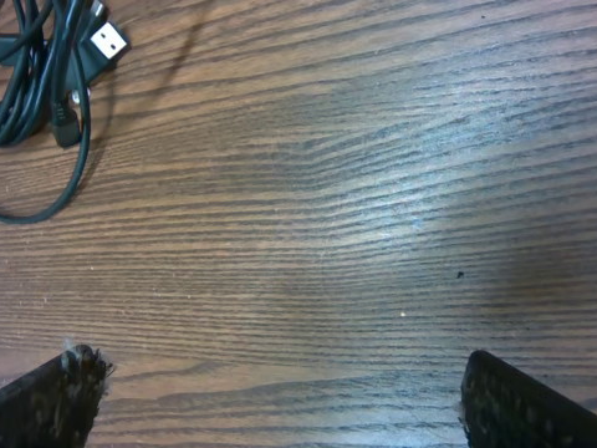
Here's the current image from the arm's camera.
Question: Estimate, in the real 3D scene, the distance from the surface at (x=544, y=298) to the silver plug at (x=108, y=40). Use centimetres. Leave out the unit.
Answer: 21.4

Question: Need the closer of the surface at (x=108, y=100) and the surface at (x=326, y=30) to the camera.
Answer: surface at (x=326, y=30)

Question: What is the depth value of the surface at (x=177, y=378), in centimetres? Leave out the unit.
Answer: 19.1

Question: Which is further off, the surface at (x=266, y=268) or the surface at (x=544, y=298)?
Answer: surface at (x=266, y=268)

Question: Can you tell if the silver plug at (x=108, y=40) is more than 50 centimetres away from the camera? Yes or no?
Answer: No

